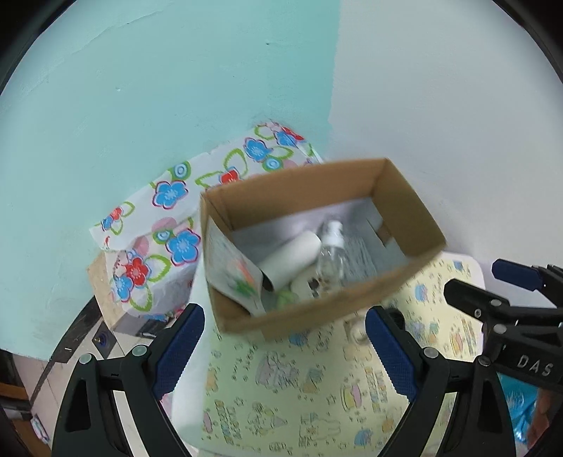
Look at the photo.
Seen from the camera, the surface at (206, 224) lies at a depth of 19.2 cm.
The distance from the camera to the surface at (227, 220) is 24.8 cm.
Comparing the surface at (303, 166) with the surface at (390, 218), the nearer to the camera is the surface at (303, 166).
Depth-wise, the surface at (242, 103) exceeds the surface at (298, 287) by 15.7 cm.
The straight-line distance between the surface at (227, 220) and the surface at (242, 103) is 37.6 cm.
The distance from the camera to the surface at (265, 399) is 24.0 cm.
